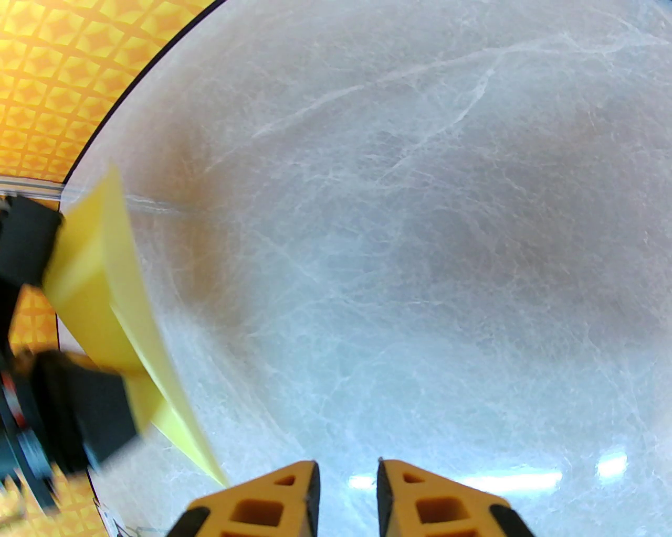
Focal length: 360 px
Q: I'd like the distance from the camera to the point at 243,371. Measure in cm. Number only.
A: 22
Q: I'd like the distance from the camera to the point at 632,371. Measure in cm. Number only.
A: 11
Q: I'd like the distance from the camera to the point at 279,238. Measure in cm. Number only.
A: 21
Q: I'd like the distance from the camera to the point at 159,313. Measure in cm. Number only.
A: 28
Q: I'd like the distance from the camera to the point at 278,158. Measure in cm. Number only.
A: 21
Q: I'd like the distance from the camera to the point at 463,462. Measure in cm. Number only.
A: 15
